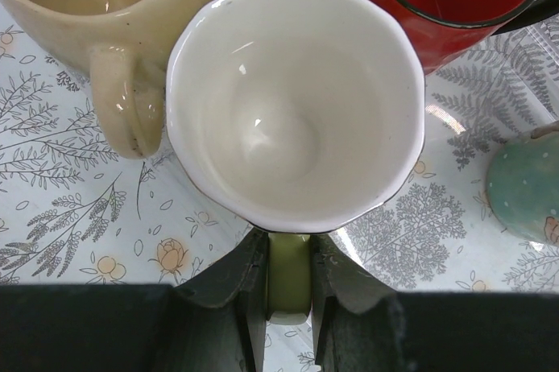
Euclidean distance, fingertips → the handle at pixel (130, 109) in cm? Reply in plain English.
Measured from the fingertips, the handle at pixel (130, 109) is 8.3 centimetres away.
Compute the lateral displacement of the red mug at pixel (447, 26) from the center of the fingertips. Use cm. Reply in plain English.
Centering the tool tip on the red mug at pixel (447, 26) calls for a sideways translation of 6.6 centimetres to the right.
How far does the hand need to go straight ahead to be even with the red mug at pixel (447, 26) in cm? Reply in plain English.
Counting only the direction the gripper points, the red mug at pixel (447, 26) is ahead of the jaw tips by 6.1 centimetres.
